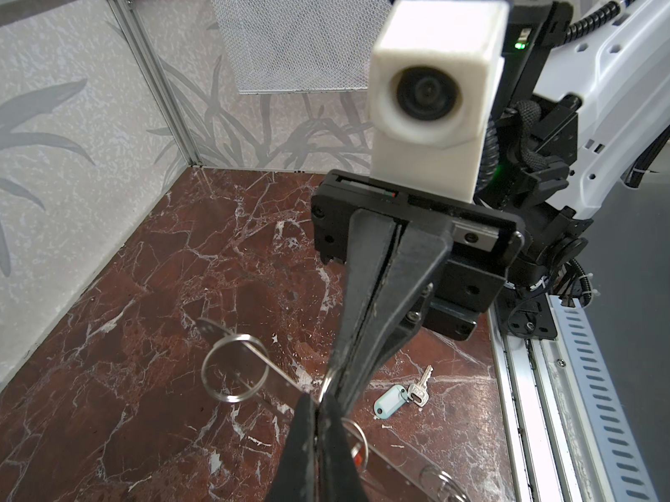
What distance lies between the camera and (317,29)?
0.487m

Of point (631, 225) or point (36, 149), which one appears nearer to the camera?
point (36, 149)

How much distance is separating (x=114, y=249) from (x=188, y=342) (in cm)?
31.5

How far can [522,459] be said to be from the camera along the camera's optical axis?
0.331m

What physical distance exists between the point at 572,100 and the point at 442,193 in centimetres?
16.3

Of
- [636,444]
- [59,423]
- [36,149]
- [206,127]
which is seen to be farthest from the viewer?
[206,127]

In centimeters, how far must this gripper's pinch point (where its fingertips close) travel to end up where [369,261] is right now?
5.9

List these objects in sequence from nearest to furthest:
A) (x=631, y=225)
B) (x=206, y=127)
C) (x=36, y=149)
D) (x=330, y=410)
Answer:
1. (x=330, y=410)
2. (x=36, y=149)
3. (x=631, y=225)
4. (x=206, y=127)

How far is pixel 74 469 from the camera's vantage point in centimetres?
33.6

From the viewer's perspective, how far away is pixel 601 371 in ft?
1.253

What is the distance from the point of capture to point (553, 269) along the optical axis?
0.370 m

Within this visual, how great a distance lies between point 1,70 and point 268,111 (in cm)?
45.3

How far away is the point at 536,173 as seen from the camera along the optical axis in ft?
0.713

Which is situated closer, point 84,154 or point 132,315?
point 132,315

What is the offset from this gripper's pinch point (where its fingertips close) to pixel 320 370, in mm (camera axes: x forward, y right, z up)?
(306, -15, -108)

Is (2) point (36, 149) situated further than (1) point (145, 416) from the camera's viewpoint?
Yes

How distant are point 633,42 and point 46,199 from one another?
770 millimetres

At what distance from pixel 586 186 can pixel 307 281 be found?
382 millimetres

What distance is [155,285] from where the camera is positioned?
50.8 cm

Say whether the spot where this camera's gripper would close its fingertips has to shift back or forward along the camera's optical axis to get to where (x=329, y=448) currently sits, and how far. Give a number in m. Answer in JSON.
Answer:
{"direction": "back", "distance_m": 0.025}

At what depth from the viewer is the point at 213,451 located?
1.126 ft

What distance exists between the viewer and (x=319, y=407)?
85mm

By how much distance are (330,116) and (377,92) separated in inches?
24.83

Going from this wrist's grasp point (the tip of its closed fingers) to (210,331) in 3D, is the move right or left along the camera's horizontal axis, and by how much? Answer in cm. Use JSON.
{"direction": "left", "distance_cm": 19.5}

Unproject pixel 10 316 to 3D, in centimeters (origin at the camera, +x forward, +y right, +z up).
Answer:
(43.3, -53.7, -10.1)

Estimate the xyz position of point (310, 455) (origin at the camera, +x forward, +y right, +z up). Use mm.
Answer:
(68, -6, -46)

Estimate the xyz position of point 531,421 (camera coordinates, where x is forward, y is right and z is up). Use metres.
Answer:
(0.353, 0.235, -0.191)
